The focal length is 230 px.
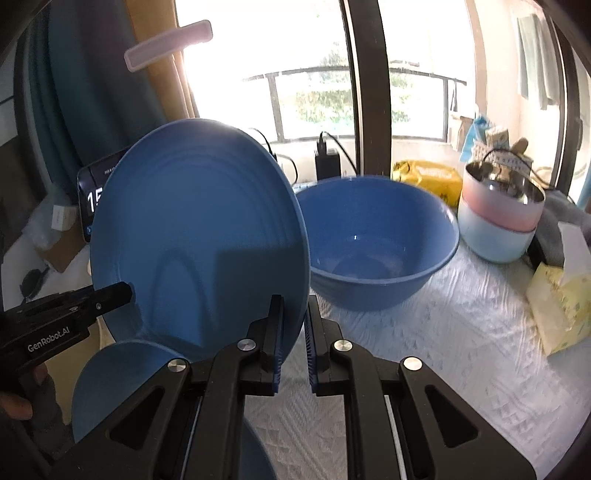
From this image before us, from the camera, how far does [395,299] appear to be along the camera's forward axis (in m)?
0.156

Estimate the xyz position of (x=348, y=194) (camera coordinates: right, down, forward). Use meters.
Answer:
(0.064, -0.053, 0.251)

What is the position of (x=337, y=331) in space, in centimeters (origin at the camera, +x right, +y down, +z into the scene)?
(1.8, 3.7, 8.7)

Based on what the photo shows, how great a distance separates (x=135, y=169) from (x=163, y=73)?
0.970ft

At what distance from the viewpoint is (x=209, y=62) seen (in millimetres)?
1350

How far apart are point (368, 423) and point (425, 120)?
7.237 feet

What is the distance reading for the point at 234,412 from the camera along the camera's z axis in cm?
4.8

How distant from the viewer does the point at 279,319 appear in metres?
0.096

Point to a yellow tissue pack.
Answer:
[562, 307]

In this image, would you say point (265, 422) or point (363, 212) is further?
point (363, 212)

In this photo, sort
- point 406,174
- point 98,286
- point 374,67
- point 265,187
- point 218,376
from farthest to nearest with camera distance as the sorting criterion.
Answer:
point 374,67
point 406,174
point 98,286
point 265,187
point 218,376

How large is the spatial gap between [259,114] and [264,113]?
38 millimetres

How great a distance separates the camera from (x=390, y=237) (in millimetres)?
245

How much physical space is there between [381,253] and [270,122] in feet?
5.942

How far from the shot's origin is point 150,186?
0.473 ft

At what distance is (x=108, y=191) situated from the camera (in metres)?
0.141

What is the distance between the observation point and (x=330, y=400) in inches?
5.58

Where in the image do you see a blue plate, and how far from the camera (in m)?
(200, 229), 0.141 m

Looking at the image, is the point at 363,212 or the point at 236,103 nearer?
the point at 363,212

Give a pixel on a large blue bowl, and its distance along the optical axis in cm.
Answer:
(377, 236), 25.5 cm
